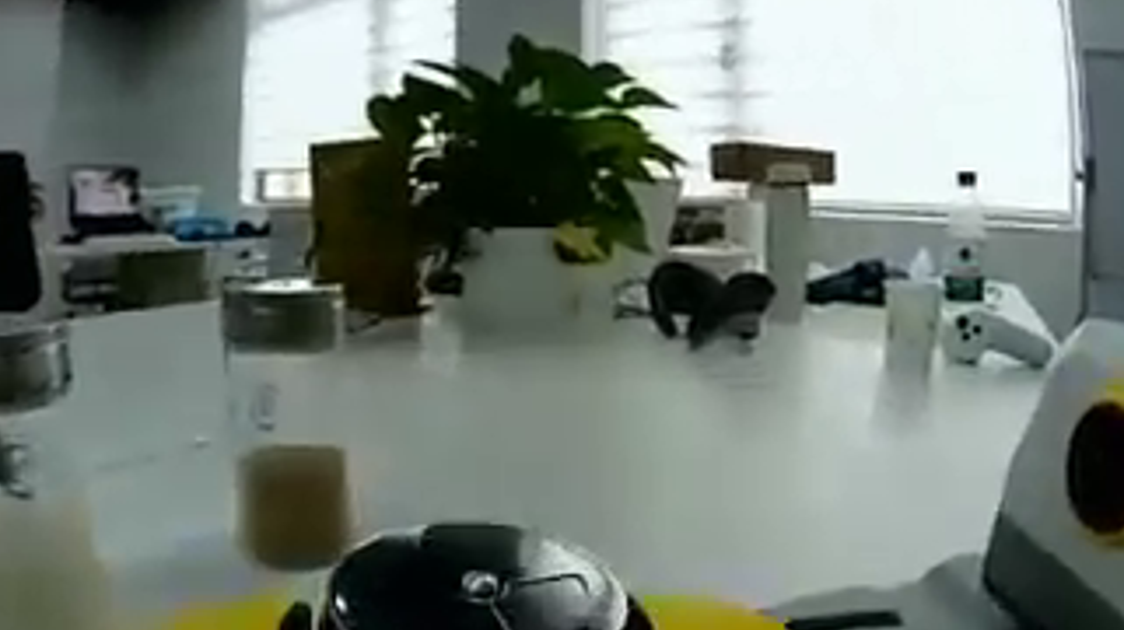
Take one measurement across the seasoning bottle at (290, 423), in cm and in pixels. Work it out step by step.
Real size ≈ 4.7 cm
Edges: (230, 427), (339, 421)
Apparent size = √((339 − 230)² + (427 − 421)²) = 109 px
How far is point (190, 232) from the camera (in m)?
3.25
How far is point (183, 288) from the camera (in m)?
2.94
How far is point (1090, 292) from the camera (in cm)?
138.0
